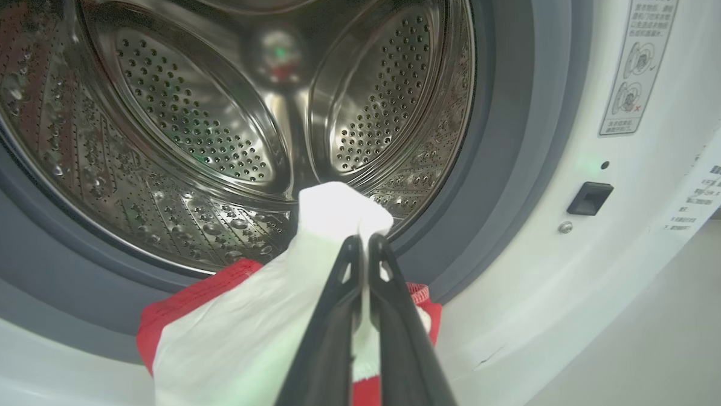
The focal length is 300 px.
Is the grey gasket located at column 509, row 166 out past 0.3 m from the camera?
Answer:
No.
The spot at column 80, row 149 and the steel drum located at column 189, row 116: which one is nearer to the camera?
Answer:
The spot at column 80, row 149.
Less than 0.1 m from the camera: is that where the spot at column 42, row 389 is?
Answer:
No.
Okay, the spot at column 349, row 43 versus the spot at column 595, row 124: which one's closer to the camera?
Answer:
The spot at column 595, row 124.
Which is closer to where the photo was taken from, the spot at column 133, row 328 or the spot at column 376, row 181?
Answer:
The spot at column 133, row 328.
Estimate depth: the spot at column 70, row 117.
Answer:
About 0.340 m.
